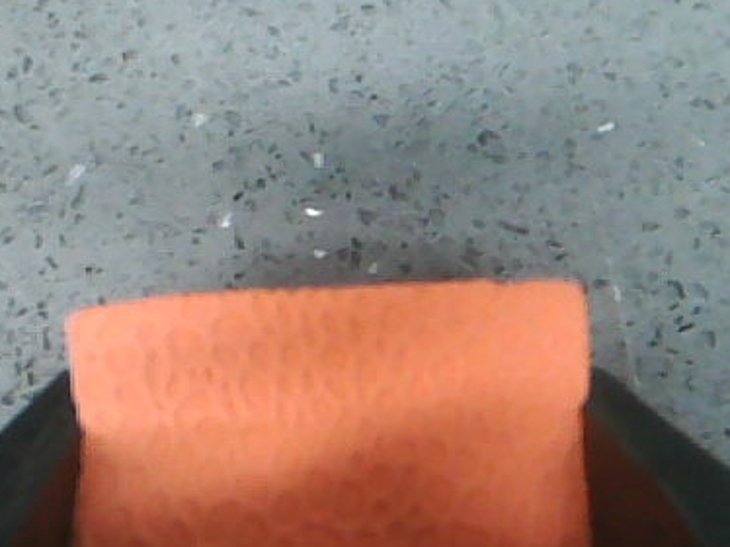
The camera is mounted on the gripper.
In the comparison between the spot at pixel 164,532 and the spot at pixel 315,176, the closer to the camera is the spot at pixel 164,532.
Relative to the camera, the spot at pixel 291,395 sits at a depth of one hundred one millimetres.
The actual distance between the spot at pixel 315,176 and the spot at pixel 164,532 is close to eighty-nine millimetres.
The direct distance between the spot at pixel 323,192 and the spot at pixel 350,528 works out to eighty-five millimetres.
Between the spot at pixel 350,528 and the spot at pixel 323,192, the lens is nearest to the spot at pixel 350,528.
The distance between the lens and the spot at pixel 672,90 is one hundred eighty-five millimetres.
